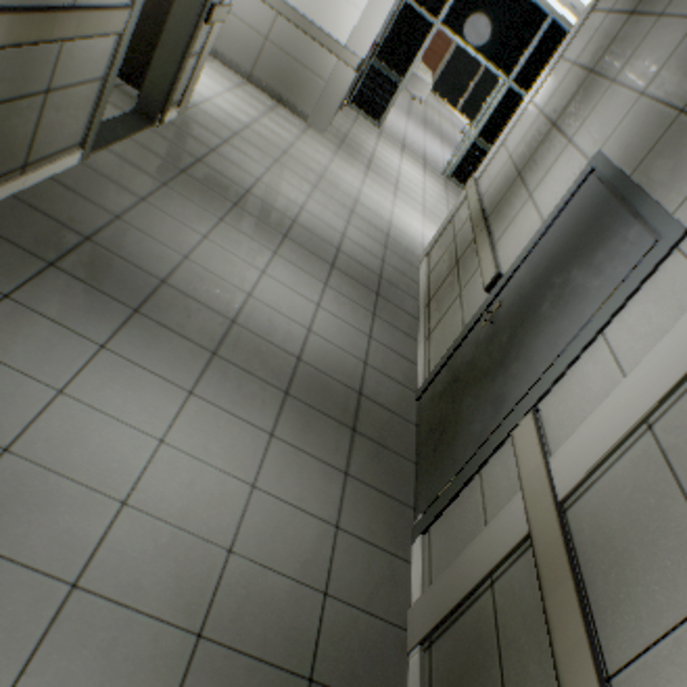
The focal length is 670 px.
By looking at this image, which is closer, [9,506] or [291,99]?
[9,506]

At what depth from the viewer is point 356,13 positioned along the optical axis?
10059 mm

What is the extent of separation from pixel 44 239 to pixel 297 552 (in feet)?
8.17

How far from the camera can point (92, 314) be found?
159 inches

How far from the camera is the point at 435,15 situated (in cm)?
1294

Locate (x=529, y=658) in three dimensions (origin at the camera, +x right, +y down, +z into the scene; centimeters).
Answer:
(67, 115, 221)

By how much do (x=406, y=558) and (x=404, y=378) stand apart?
2096mm

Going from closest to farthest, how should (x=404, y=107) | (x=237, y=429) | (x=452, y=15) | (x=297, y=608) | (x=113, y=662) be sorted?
(x=113, y=662) < (x=297, y=608) < (x=237, y=429) < (x=452, y=15) < (x=404, y=107)

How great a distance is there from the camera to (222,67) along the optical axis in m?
10.4

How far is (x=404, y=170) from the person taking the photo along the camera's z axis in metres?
12.2

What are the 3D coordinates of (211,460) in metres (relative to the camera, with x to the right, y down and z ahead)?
(-0.66, 0.63, 3.51)

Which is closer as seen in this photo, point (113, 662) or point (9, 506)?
point (113, 662)

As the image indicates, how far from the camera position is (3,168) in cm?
439

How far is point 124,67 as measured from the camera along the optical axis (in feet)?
24.6

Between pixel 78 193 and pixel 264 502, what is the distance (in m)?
2.80

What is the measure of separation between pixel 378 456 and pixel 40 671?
251 centimetres

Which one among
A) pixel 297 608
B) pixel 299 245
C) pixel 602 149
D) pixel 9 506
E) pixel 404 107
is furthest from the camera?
pixel 404 107

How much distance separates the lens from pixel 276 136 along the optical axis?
9161mm

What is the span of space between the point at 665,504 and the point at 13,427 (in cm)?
266

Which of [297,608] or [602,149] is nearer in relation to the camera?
[297,608]

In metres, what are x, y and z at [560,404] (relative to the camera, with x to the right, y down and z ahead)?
(1.04, 0.30, 3.09)

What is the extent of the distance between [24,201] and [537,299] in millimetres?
3220

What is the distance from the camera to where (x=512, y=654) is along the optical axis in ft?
7.59
